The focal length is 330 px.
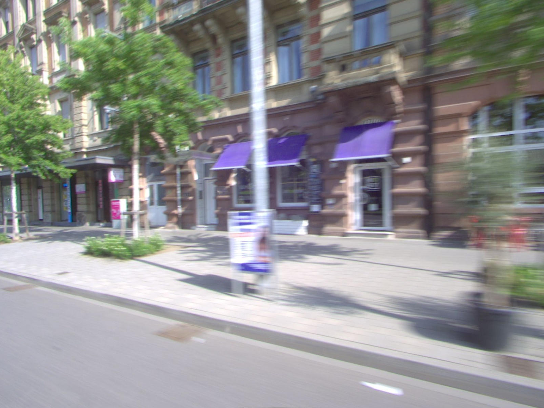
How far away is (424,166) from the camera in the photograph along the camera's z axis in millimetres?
10067

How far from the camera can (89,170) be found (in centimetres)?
1956

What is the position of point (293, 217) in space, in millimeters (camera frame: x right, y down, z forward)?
(792, 465, 12333)

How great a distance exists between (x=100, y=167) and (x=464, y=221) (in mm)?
18434

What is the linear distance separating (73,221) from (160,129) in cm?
1435

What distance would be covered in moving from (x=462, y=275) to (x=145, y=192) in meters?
14.8

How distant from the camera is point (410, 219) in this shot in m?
10.1

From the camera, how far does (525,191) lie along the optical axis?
10.2 feet

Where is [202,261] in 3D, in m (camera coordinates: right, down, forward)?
(-1.61, 1.30, 7.79)

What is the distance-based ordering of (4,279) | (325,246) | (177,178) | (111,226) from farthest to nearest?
1. (111,226)
2. (177,178)
3. (325,246)
4. (4,279)

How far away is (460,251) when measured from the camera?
8.02m

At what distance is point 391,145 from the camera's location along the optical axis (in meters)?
10.5

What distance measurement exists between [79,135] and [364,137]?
17.0 m

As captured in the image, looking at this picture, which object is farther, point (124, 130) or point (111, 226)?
point (111, 226)

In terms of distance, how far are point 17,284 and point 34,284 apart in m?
0.31

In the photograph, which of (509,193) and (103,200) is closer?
(509,193)

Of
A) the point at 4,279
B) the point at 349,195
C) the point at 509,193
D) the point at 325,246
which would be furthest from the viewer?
the point at 349,195

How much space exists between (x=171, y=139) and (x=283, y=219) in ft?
16.0

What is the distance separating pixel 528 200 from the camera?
3.18m

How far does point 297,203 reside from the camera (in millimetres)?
14702

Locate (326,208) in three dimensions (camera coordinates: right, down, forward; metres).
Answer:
(1.88, 0.17, 11.53)

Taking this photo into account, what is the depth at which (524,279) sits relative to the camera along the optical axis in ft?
15.0
